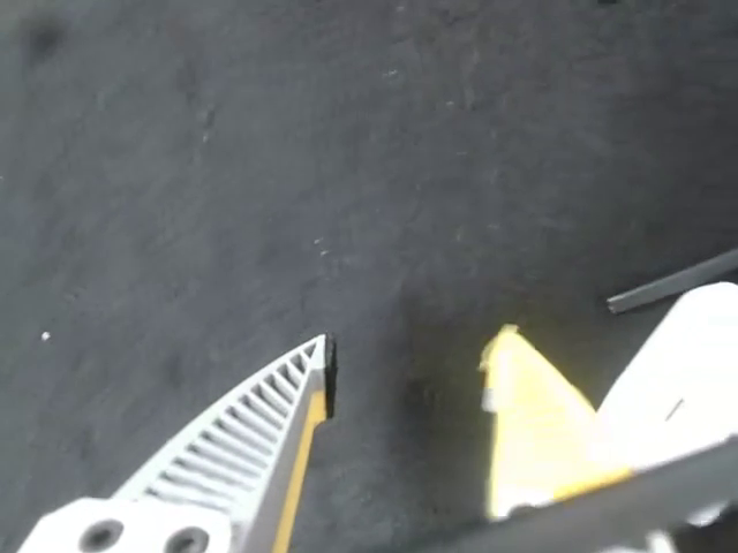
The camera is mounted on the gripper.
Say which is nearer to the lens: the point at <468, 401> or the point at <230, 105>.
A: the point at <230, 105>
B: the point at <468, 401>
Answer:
B
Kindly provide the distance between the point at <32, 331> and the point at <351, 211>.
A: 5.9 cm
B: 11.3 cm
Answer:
B
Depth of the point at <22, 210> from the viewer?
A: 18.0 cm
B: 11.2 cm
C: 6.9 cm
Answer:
A
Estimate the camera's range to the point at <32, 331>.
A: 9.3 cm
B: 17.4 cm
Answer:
B
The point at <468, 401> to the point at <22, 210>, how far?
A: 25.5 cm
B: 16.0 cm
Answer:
B
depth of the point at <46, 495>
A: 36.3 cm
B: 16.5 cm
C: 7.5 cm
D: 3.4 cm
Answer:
B
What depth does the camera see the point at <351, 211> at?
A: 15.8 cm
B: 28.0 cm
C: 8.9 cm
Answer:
A
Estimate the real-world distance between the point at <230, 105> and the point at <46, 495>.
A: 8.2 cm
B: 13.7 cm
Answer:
B
